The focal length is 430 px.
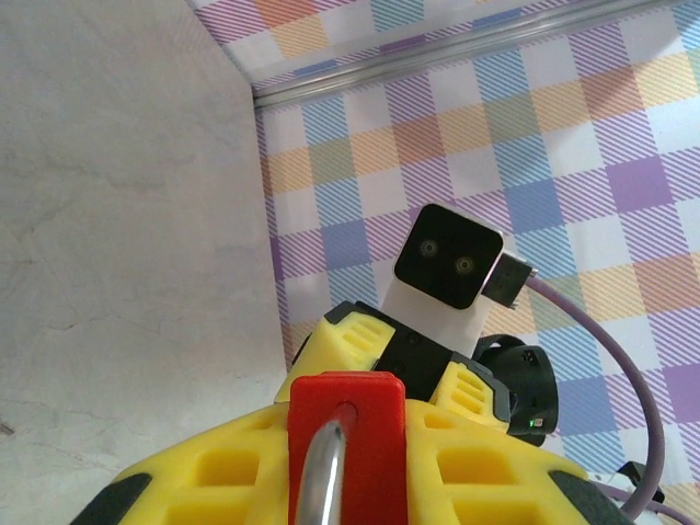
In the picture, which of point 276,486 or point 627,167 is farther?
point 627,167

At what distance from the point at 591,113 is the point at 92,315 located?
844mm

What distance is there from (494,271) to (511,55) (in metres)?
0.79

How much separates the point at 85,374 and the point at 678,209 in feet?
2.89

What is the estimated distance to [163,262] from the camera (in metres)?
0.44

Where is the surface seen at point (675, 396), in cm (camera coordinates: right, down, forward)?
(52.4, 21.5, 69.3)

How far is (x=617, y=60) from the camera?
2.585 ft

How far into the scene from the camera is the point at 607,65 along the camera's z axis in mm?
790

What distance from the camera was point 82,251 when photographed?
333 mm

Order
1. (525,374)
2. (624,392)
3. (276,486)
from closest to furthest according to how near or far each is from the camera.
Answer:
(276,486)
(525,374)
(624,392)

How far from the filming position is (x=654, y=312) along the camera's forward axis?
71.6 cm

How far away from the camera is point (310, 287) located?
2.742ft

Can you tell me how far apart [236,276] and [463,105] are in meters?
0.55

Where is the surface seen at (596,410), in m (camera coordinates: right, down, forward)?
(0.409, 0.245, 0.713)

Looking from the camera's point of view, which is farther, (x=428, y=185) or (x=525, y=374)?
(x=428, y=185)

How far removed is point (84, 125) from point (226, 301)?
0.27m

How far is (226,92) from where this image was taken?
695mm

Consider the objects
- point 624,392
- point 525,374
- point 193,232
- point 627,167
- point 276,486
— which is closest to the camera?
point 276,486

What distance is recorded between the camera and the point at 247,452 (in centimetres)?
6.9

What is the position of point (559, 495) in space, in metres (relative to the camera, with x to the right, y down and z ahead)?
(0.028, 0.031, 0.058)

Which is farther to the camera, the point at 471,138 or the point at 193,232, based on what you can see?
the point at 471,138

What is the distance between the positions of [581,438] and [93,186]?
782 millimetres

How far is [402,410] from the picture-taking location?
0.248 feet
